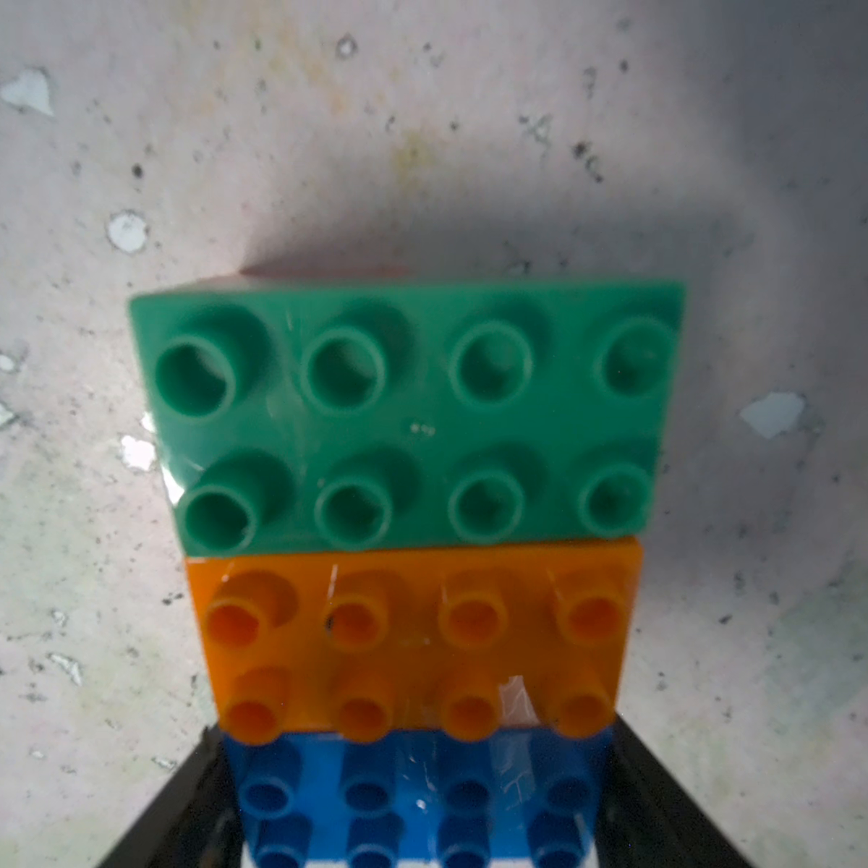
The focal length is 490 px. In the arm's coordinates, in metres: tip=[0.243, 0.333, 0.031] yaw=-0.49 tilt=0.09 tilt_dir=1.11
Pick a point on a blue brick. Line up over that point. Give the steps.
Blue brick: at (418, 796)
Going straight down, the gripper lands at: (406, 725)
Gap right in the picture ≈ 0.002 m
Gap up in the picture ≈ -0.001 m
Picture right, in the arm's axes = (cos(yaw), sin(yaw)) = (cos(-0.49), sin(-0.49)) = (0.882, -0.471)
Picture up, in the arm's axes = (-sin(yaw), cos(yaw)) = (0.471, 0.882)
Move = gap right * picture right + gap up * picture up = 0.002 * (0.882, -0.471) + (-0.001) * (0.471, 0.882) = (0.001, -0.002) m
Target = tip + move = (0.243, 0.333) + (0.001, -0.002) = (0.244, 0.331) m
Distance to move = sqrt(0.001^2 + (-0.002)^2) = 0.002 m
Already lined up (within 0.02 m)? 0.002 < 0.02, so yes
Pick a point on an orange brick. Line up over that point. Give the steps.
Orange brick: at (413, 639)
Going straight down, the gripper lands at: (406, 725)
Gap right in the picture ≈ 0.001 m
Gap up in the picture ≈ 0.031 m
Picture right, in the arm's axes = (cos(yaw), sin(yaw)) = (cos(-0.49), sin(-0.49)) = (0.882, -0.471)
Picture up, in the arm's axes = (-sin(yaw), cos(yaw)) = (0.471, 0.882)
Move = gap right * picture right + gap up * picture up = 0.001 * (0.882, -0.471) + 0.031 * (0.471, 0.882) = (0.015, 0.027) m
Target = tip + move = (0.243, 0.333) + (0.015, 0.027) = (0.258, 0.360) m
Distance to move = sqrt(0.015^2 + 0.027^2) = 0.031 m
Already lined up (within 0.02 m)? 0.031 >= 0.02, so no
